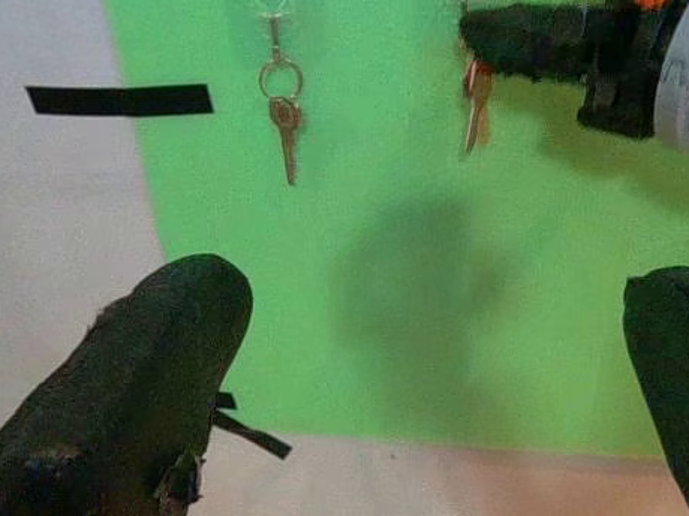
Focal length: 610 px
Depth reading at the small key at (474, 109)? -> Estimated at 32 centimetres.
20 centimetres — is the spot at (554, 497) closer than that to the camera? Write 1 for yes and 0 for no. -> 0
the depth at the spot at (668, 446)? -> Close to 9 centimetres.
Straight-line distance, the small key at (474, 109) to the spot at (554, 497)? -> roughly 30 centimetres
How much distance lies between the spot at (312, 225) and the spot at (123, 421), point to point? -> Close to 30 centimetres.
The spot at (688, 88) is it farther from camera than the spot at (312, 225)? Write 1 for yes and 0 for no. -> 0
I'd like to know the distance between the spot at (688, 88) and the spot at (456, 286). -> Best guess: 19 centimetres.
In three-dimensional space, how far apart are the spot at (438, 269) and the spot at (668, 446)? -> Straight line: 28 centimetres.
